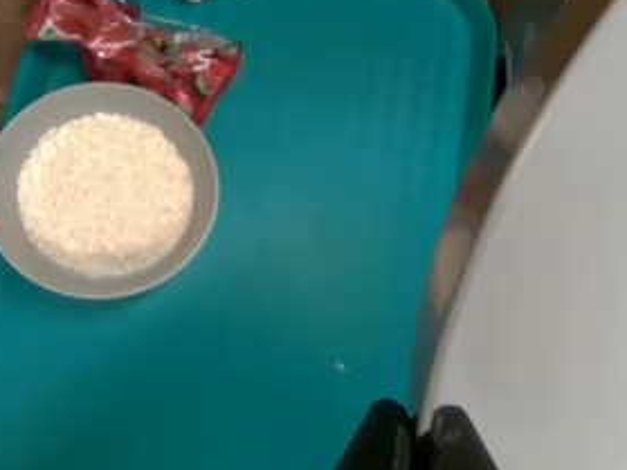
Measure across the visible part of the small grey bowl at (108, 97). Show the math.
Real size ≈ 12.1 cm
Edges: (98, 84), (98, 297)
Size in pixels = 297 − 84 = 213 px
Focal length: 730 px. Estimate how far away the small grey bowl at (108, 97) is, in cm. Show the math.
Depth = focal length × real size / size in pixels = 730 × 12.1 / 213 = 41.5 cm
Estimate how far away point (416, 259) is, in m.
0.497
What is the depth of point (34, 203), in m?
0.412
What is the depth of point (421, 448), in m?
0.084
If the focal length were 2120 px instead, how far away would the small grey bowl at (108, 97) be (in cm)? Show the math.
Depth = focal length × real size / size in pixels = 2120 × 12.1 / 213 = 120.4 cm
